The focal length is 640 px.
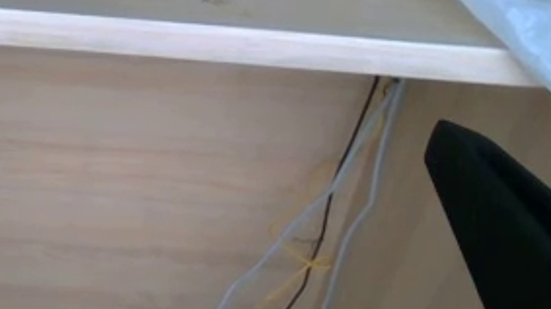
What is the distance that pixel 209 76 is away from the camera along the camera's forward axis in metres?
0.81

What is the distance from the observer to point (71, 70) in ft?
2.50

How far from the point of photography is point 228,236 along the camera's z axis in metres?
0.97

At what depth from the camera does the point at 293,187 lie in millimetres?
928

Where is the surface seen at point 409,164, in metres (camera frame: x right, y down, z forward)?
(0.149, 0.013, 0.799)

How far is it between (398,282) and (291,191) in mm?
200

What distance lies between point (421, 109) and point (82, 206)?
0.47 meters

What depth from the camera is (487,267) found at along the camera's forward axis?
11.9cm

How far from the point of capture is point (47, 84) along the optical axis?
767 millimetres

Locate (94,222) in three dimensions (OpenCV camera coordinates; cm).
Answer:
(-27.0, 10.3, 91.8)

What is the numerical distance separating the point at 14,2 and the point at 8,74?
503 millimetres

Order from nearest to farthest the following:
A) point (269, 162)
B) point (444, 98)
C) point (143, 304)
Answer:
point (444, 98), point (269, 162), point (143, 304)

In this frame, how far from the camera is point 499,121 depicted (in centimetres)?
64.8

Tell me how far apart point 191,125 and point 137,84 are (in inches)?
3.72

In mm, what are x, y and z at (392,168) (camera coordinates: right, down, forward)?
(136, 18, 836)

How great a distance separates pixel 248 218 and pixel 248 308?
180mm

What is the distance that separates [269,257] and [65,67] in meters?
0.43

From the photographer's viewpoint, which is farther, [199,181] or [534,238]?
[199,181]

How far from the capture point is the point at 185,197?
91.4 cm

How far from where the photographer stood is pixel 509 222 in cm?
11.3

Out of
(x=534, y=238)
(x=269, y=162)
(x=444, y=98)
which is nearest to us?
(x=534, y=238)

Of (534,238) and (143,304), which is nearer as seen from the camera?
(534,238)
